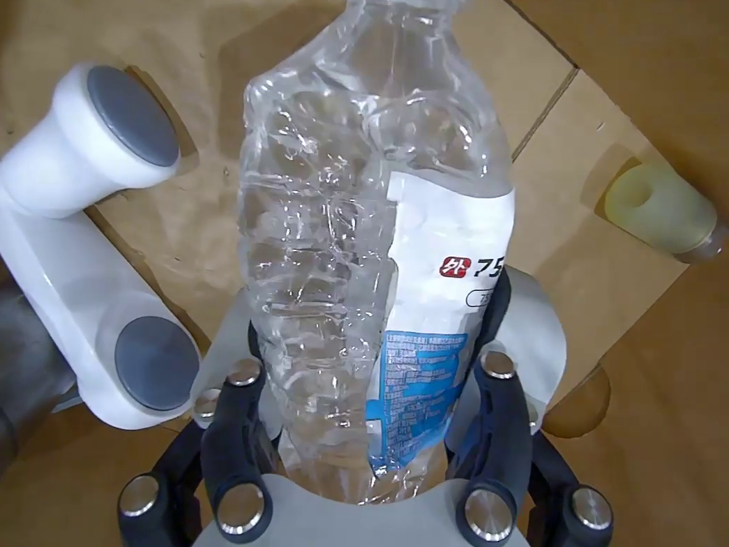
[request] How much jaw opening does the small yellowish plug at pixel (660, 212) require? I need it in cm.
[reply] 2.6 cm
[request] Pick the nearer of the bottle at pixel (367, 238) and the white bracket at pixel (74, 218).
[reply] the bottle
[request] Depth estimate for the small yellowish plug at pixel (660, 212), please. I need it in cm.
[reply] 11.7 cm
